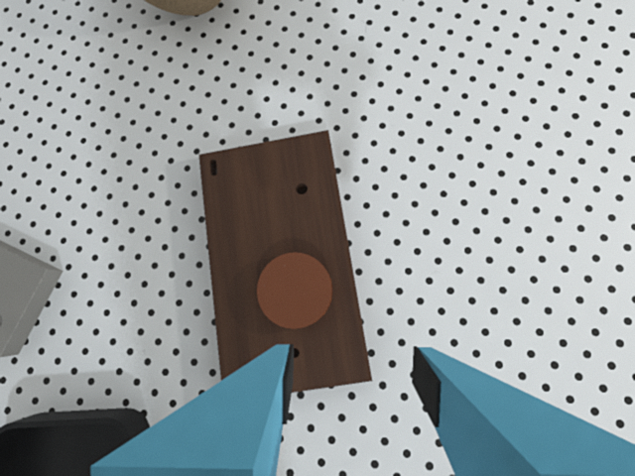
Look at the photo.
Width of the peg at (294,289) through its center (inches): 2
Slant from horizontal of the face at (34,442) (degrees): 0
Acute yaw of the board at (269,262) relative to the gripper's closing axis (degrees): 80
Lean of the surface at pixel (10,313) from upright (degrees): 90
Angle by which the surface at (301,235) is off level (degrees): 0
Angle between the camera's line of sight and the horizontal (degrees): 78
